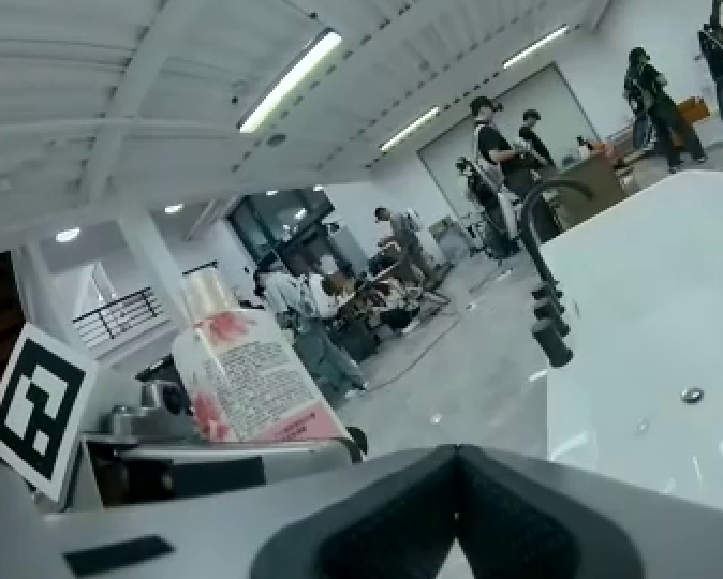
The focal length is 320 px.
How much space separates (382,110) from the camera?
4.912 m

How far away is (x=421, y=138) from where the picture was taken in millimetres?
4874

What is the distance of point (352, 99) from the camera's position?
4.127 metres

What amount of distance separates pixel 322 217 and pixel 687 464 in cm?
547.7

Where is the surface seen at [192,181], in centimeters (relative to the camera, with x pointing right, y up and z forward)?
(-204.0, 124.1, 374.8)

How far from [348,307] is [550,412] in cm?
404.6

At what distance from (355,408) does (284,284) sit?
4.490 ft

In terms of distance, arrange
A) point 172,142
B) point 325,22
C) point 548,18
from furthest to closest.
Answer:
point 548,18 > point 172,142 > point 325,22

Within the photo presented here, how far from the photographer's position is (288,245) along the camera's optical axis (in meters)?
5.881

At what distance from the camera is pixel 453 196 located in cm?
485.8

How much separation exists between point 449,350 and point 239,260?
17.013 feet

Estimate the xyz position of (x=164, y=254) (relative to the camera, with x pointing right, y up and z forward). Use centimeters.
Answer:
(-189.2, 32.5, 304.6)

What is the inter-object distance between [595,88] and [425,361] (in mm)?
5248

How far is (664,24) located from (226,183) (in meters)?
6.324

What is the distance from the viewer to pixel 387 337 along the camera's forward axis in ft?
15.303

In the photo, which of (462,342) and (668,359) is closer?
(668,359)

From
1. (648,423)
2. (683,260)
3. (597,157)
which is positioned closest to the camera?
(648,423)

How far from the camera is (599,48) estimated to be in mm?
3643

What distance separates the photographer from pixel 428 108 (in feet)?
15.469

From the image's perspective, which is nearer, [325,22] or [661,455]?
[661,455]

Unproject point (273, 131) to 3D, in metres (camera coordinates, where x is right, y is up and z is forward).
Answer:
(-1.147, 1.906, 3.878)

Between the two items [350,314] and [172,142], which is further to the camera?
[350,314]

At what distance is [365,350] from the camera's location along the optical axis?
446.7cm
